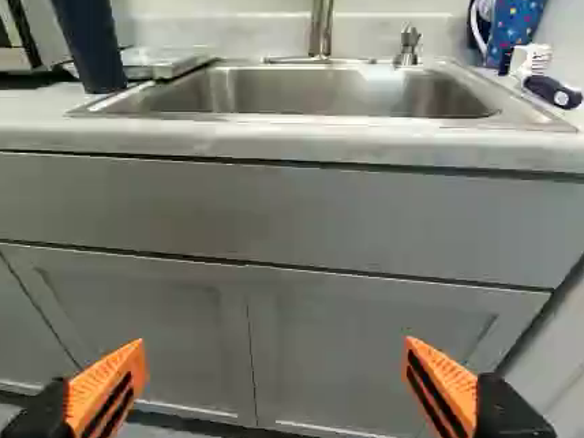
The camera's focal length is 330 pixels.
Query: Which one is closer up, the spot at 212,321 or the spot at 198,71?
Result: spot at 212,321
Query: So is the spot at 336,75 further from the camera than 1m, would you say?
Result: no
Query: Can you see whether the spot at 517,414 or the spot at 119,38 is farther from the camera?
Result: spot at 119,38
Query: Estimate how far from the lens the spot at 266,32 is. [meters]
Result: 0.885
Query: In this picture, how far from the camera is the spot at 520,199 in meters?
Result: 0.405
